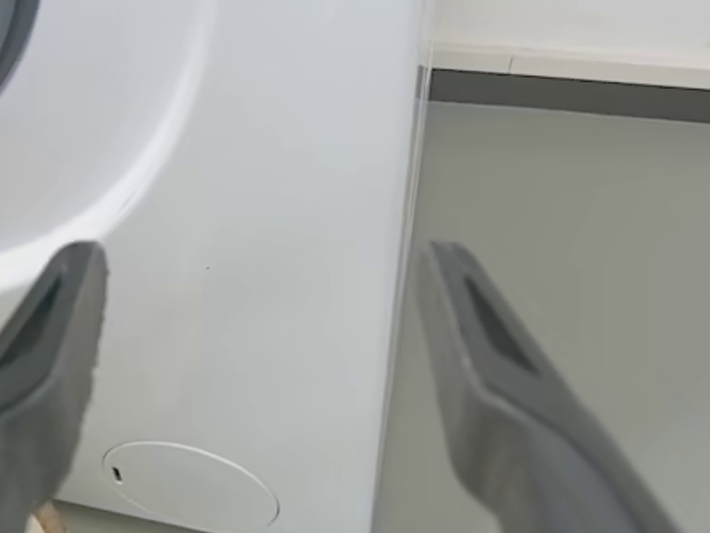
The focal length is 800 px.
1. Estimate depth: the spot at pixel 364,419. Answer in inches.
~16.2 inches
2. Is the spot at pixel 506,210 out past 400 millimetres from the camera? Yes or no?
yes
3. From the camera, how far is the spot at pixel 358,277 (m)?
~0.334 metres
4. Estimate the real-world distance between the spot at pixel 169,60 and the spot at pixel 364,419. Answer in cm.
~21.2 centimetres
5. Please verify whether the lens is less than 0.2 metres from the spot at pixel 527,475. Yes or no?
yes
